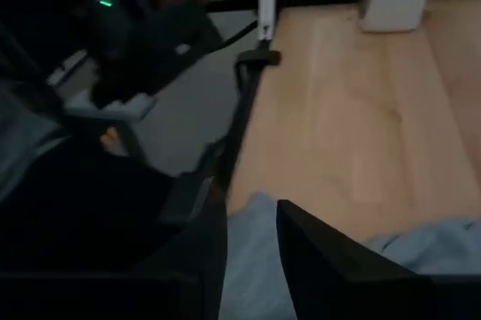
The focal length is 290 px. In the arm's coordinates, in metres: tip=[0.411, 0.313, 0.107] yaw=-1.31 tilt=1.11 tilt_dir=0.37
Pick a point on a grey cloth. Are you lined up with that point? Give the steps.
Grey cloth: pixel (458, 245)
Where the gripper would land if lowered vertically: (274, 301)
Gap right in the picture ≈ 0.128 m
Gap up in the picture ≈ 0.029 m
Picture right, in the arm's axes = (cos(yaw), sin(yaw)) = (cos(-1.31), sin(-1.31)) = (0.258, -0.966)
Picture up, in the arm's axes = (-sin(yaw), cos(yaw)) = (0.966, 0.258)
Move = gap right × picture right + gap up × picture up = 0.128 × (0.258, -0.966) + 0.029 × (0.966, 0.258) = (0.061, -0.116) m
Target = tip + move = (0.411, 0.313) + (0.061, -0.116) = (0.472, 0.197) m
Length of the move = √(0.061² + (-0.116)²) = 0.131 m
Lined up (within 0.02 m)? 0.131 ≥ 0.02, so no
